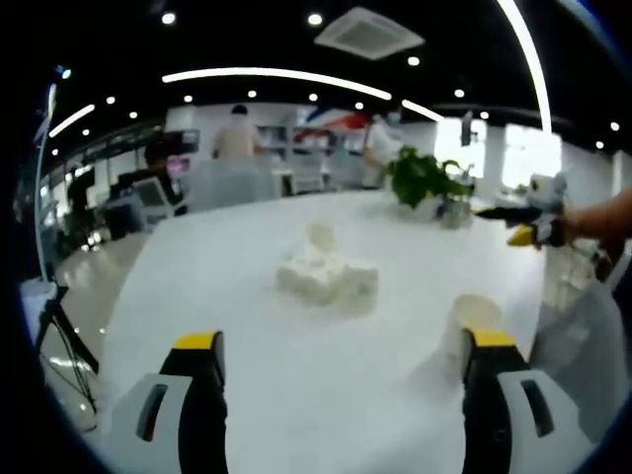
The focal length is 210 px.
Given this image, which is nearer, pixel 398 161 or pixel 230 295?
pixel 230 295

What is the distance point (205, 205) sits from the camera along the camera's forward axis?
904mm

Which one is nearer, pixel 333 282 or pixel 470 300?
pixel 470 300

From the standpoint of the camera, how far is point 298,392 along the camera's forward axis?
0.641 feet

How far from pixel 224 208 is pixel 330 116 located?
5.538 metres

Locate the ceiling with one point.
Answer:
(247, 39)

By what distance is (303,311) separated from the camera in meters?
0.331

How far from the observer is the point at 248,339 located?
26.4 centimetres

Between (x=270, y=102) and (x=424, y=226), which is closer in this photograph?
(x=424, y=226)

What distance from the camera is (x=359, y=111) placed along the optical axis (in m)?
5.639

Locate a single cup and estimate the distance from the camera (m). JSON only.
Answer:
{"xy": [472, 318], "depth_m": 0.189}

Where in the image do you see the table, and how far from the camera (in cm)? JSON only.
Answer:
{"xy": [296, 395], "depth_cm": 19.2}

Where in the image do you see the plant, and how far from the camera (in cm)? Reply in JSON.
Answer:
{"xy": [423, 178], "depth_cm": 71.3}

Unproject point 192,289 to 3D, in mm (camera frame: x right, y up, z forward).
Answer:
(-299, -97, 351)

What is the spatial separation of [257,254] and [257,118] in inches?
202.32

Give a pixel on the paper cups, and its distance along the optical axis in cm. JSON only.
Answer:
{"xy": [321, 235], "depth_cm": 48.6}

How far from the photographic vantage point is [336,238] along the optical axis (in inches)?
24.64

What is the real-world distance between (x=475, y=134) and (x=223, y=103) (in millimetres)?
5054

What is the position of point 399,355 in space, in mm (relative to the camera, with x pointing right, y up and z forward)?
(85, -154, 249)

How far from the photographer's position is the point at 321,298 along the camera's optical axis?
34.3 cm

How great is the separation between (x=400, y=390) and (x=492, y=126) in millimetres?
6149

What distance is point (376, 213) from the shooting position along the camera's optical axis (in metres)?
0.913
